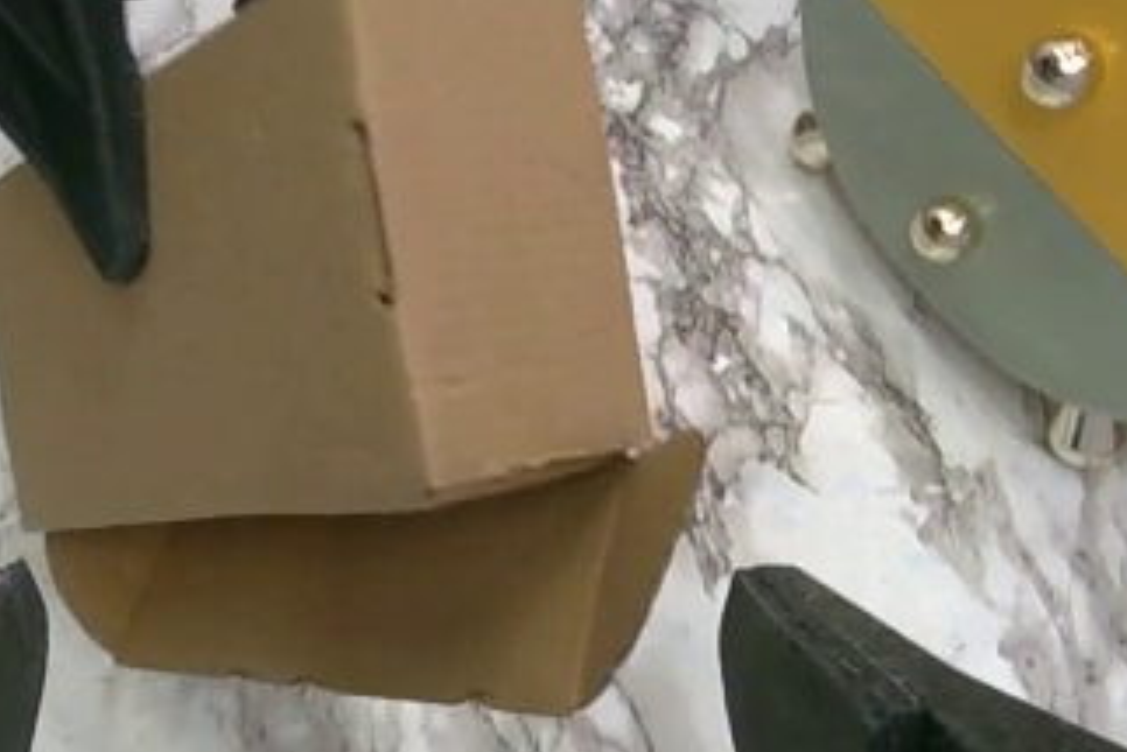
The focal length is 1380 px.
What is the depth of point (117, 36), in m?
0.270
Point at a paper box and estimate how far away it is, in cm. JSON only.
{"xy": [348, 452], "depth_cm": 23.5}
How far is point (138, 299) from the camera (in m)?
0.290
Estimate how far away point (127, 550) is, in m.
0.349
